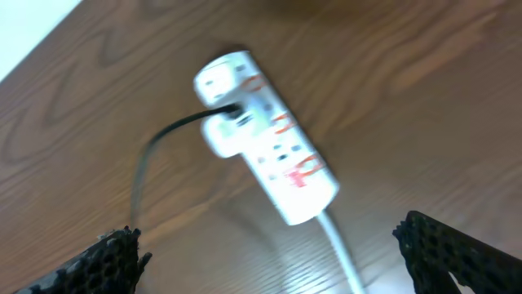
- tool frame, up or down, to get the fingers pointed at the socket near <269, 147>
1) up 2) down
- 2) down
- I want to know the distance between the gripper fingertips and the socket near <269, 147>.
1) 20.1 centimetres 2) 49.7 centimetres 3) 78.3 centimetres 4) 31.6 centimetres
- 1) 20.1 centimetres
